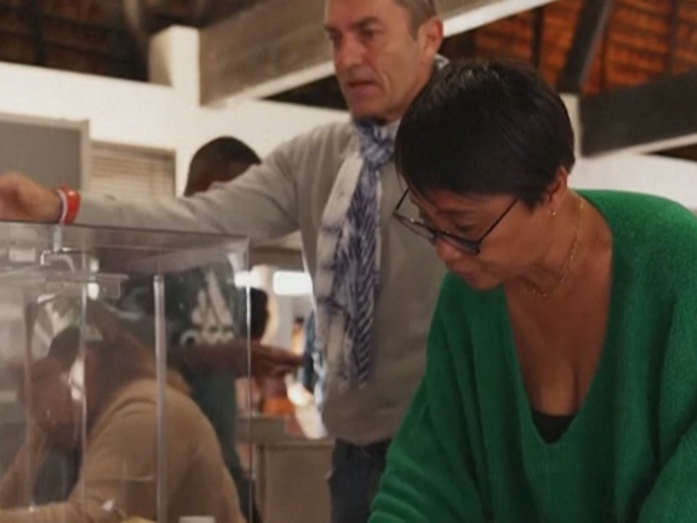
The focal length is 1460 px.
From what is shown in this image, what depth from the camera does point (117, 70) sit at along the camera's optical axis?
8.92m

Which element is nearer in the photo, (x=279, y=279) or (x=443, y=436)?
(x=443, y=436)

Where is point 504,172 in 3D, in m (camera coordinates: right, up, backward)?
(0.17, 0.10, -1.61)

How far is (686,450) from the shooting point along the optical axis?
153cm

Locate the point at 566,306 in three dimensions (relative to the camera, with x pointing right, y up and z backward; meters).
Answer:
(0.26, -0.05, -1.75)

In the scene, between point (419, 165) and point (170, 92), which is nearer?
point (419, 165)

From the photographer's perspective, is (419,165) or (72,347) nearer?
(419,165)

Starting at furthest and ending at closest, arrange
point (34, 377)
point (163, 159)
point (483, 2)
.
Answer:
point (163, 159) > point (483, 2) > point (34, 377)

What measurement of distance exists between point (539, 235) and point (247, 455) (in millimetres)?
626

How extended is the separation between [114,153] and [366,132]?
5660 millimetres

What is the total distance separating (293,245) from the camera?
294 inches

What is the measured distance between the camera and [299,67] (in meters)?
7.77

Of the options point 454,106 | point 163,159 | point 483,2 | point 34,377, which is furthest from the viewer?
point 163,159

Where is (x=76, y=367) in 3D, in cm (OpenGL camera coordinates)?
(-37, -14, -194)

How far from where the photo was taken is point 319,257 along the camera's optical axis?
2.70 meters

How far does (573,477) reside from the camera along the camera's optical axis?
1.71m

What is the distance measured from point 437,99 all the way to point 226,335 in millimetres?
596

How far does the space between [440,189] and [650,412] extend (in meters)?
0.34

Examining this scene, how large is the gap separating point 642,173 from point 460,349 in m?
9.35

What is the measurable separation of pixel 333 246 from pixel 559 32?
8210 millimetres

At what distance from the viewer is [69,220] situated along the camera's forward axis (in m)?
2.24

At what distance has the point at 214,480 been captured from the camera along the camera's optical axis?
6.64ft

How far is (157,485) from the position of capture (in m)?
1.98
